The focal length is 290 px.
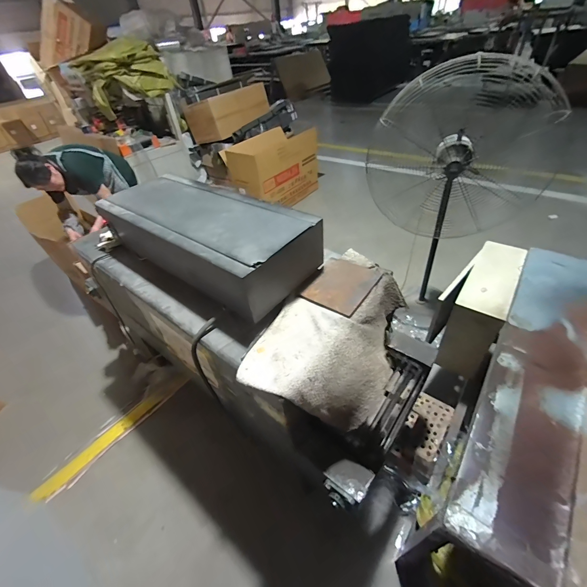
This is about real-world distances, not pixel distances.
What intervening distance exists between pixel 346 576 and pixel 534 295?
54.12 inches

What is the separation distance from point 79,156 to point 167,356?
5.840 ft

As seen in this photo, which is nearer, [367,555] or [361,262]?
[361,262]

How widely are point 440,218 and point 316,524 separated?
165.6 centimetres

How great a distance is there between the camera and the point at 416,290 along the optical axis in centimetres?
209.2

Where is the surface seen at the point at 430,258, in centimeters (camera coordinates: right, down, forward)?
(88.6, -22.7, 189.2)

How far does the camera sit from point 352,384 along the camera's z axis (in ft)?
2.365

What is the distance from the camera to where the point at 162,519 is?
1267mm

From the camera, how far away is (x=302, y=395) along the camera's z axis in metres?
0.657

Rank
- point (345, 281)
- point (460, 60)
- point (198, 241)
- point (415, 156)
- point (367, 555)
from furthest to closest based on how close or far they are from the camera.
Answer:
1. point (415, 156)
2. point (367, 555)
3. point (460, 60)
4. point (345, 281)
5. point (198, 241)

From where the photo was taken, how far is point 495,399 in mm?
833

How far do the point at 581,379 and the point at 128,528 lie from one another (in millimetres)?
1732

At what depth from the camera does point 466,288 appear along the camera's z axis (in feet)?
4.045

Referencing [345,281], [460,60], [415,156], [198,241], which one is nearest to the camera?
[198,241]

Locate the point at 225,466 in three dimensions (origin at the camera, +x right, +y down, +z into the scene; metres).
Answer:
(-0.335, 0.847, 1.432)

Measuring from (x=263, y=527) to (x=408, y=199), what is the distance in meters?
1.759

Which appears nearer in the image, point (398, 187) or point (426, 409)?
point (426, 409)

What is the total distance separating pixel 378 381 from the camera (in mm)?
731

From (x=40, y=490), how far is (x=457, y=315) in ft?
6.686

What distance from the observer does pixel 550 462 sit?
0.718 meters

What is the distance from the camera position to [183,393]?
5.395ft

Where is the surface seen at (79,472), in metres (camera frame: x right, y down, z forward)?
(-1.076, 0.899, 1.470)

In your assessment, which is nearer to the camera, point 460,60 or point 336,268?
point 336,268
